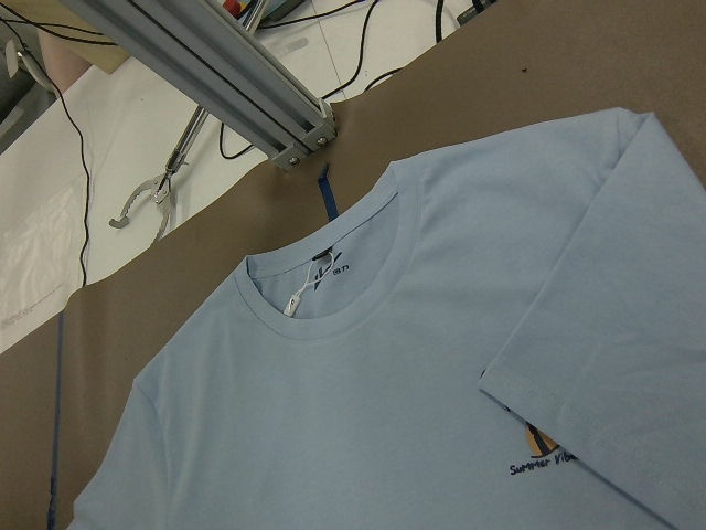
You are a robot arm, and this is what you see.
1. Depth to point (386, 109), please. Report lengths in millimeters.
Close to 443 millimeters.
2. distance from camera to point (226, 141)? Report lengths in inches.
29.3 inches from the camera.
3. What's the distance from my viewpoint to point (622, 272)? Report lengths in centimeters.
Its depth is about 29.8 centimeters.
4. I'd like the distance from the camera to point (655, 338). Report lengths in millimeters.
The depth is 278 millimeters.
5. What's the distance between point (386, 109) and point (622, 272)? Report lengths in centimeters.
Just about 23.8 centimeters.
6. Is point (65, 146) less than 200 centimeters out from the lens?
yes
